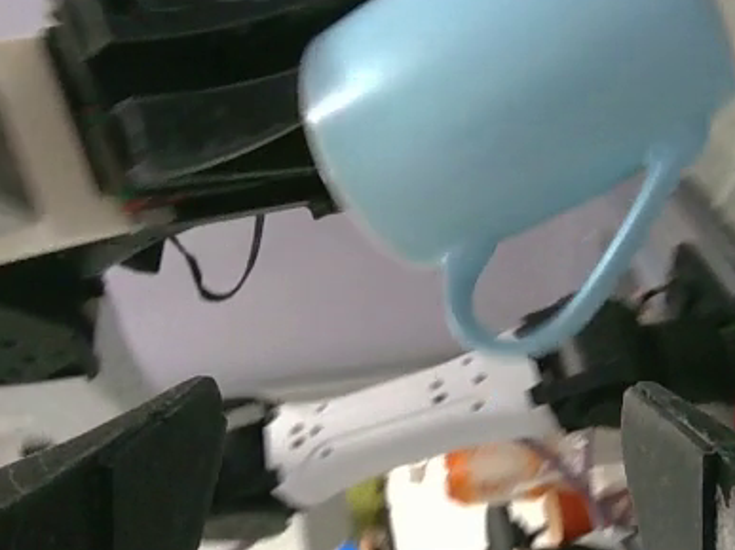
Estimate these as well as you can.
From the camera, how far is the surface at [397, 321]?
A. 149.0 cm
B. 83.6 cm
B. 83.6 cm
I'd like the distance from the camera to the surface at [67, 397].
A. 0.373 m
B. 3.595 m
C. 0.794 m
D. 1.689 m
A. 0.373 m
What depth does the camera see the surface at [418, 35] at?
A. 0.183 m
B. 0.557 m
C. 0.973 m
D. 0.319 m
A. 0.183 m
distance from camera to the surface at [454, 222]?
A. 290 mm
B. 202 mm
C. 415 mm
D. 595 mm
B. 202 mm
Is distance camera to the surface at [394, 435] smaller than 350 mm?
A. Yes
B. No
B. No
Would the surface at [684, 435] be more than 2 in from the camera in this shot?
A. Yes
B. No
A. Yes
